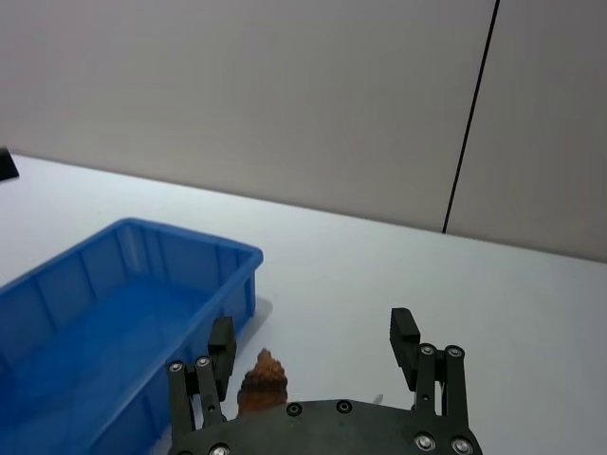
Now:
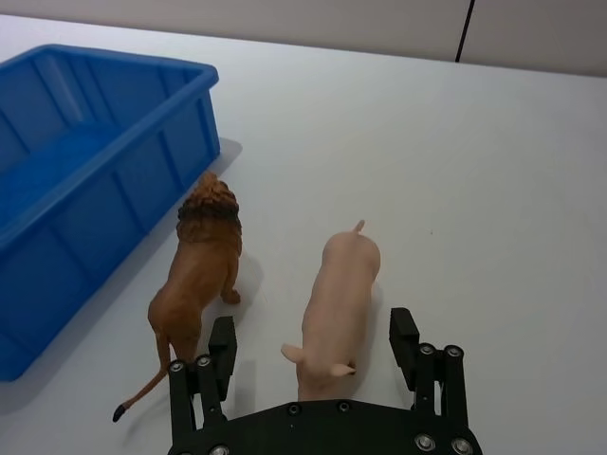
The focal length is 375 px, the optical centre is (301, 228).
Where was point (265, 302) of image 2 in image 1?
out of view
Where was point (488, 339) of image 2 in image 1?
out of view
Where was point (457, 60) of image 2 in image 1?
[444, 230]
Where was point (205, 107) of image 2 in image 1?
[251, 281]
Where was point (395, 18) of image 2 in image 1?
[394, 197]
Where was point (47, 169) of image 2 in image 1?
[111, 318]
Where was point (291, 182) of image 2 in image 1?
[315, 342]
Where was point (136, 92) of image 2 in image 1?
[192, 259]
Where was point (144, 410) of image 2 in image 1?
out of view
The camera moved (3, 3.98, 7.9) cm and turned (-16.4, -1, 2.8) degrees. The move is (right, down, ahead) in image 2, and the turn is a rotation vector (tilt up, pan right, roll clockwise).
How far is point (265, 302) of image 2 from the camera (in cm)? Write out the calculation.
Same point in image 1: out of view, so can't triangulate
Estimated depth ≈ 21.9 cm
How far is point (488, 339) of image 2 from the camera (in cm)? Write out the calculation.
Same point in image 1: out of view, so can't triangulate
Estimated depth ≈ 19.7 cm
